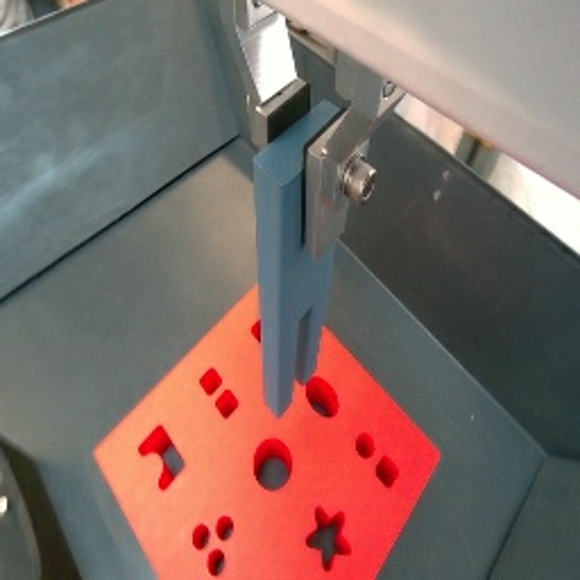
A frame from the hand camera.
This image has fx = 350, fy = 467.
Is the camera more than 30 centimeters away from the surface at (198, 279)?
Yes
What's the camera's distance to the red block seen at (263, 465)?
35.8 centimeters
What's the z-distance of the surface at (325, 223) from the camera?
13.4 centimeters
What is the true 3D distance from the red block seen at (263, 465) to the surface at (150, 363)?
16.2 centimeters
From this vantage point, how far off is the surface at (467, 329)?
40.7 centimeters
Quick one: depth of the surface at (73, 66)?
45.8 centimeters
